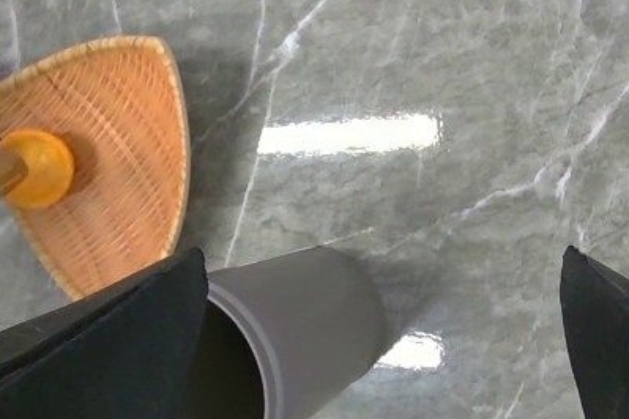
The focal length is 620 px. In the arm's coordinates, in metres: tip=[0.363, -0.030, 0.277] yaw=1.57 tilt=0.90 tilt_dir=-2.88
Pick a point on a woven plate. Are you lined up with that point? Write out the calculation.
Woven plate: pixel (123, 126)
Spot straight below the gripper: (528, 209)
Gap right in the image ≈ -0.312 m
Gap up in the image ≈ 0.060 m
Image right, in the arm's axes = (cos(yaw), sin(yaw)) = (cos(1.57), sin(1.57)) = (0.001, 1.000)
Image up, in the arm's axes = (-sin(yaw), cos(yaw)) = (-1.000, 0.001)
Move = gap right × image right + gap up × image up = -0.312 × (0.001, 1.000) + 0.060 × (-1.000, 0.001) = (-0.060, -0.312) m
Target = tip + move = (0.363, -0.030) + (-0.060, -0.312) = (0.303, -0.342) m
Length of the move = √((-0.060)² + (-0.312)²) = 0.318 m
Lined up (within 0.02 m)? 0.318 ≥ 0.02, so no
